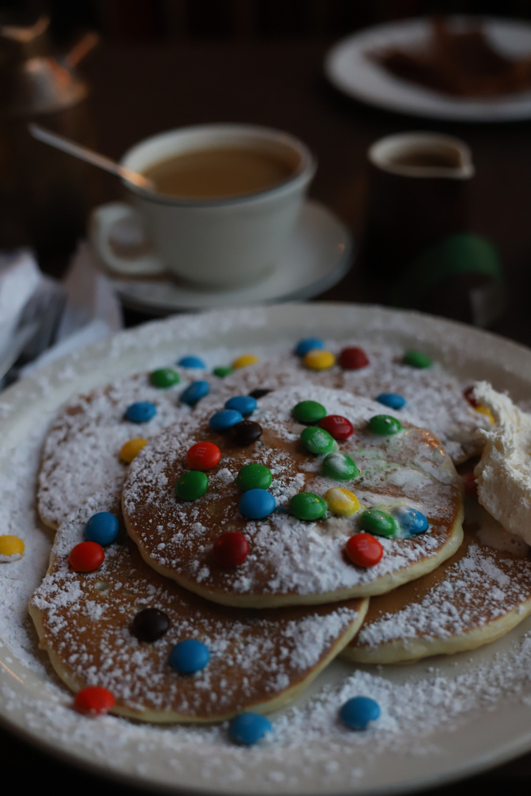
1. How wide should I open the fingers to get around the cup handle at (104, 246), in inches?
1.1 inches
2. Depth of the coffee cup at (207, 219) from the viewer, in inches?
21.0 inches
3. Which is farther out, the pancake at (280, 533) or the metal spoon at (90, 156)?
the metal spoon
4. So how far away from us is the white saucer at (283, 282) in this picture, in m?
0.568 meters
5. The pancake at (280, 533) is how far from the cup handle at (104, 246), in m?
0.234 meters
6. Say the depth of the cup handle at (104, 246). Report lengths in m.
0.558 meters
